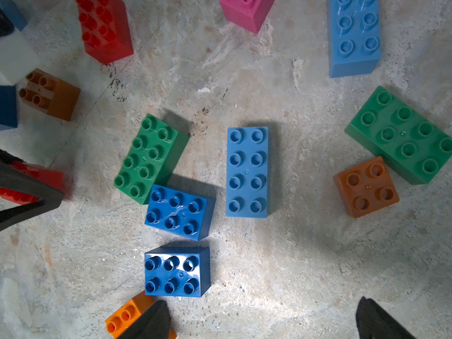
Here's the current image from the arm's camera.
Would it be wrong to say the orange brick near x=364, y=184 is in the left half of the picture?
(A) yes
(B) no
(A) yes
Trimming the image from the top edge downward, which of the orange brick near x=364, y=184 or the large green brick near x=392, y=131 stays visible longer?
(A) the orange brick
(B) the large green brick
(A) the orange brick
Sweeping your eyes across from the left edge, would the orange brick near x=364, y=184 be seen after or before the midpoint?
(A) before
(B) after
(B) after
